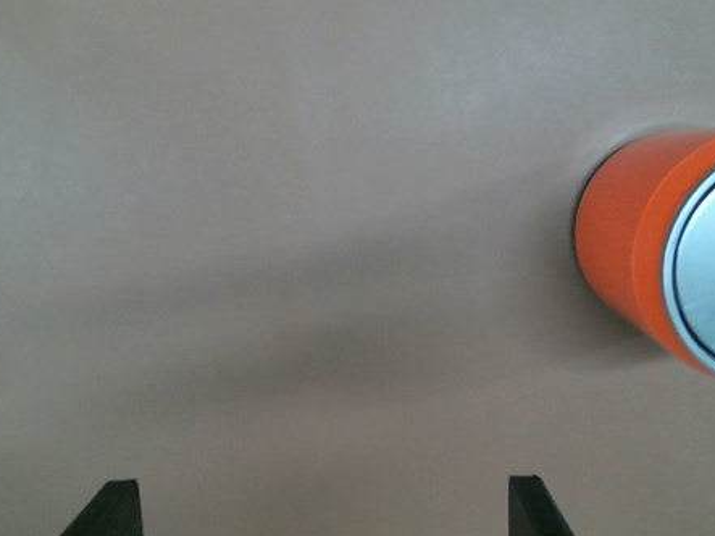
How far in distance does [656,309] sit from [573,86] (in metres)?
0.248

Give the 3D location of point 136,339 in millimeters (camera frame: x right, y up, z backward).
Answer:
(-235, -76, -667)

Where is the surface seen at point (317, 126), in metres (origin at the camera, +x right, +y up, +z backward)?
(-0.039, 0.136, -0.601)

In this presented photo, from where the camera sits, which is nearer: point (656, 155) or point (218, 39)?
point (656, 155)

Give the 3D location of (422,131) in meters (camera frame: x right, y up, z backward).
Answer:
(0.061, 0.129, -0.591)

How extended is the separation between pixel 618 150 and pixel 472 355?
24.0 cm

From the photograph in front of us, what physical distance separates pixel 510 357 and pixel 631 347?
4.65 inches

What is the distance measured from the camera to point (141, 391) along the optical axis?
678 millimetres

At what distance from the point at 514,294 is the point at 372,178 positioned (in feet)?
0.590

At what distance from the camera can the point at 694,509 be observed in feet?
2.086

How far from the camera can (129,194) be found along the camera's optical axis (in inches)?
25.01

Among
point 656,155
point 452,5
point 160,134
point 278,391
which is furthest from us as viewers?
point 278,391

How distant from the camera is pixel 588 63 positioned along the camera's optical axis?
562 mm

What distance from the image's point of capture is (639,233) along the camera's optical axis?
42.8 centimetres

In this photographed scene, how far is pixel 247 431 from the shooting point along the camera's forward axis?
67.4cm

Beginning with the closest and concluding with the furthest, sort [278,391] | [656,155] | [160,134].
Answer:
[656,155] → [160,134] → [278,391]

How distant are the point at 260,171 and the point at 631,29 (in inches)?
14.49

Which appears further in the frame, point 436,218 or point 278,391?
point 278,391

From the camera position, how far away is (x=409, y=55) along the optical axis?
22.75 inches

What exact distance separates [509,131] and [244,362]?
354mm

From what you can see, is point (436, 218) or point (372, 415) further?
point (372, 415)

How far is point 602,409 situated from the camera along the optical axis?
24.65 inches

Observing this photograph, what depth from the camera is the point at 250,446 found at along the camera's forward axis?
0.677m
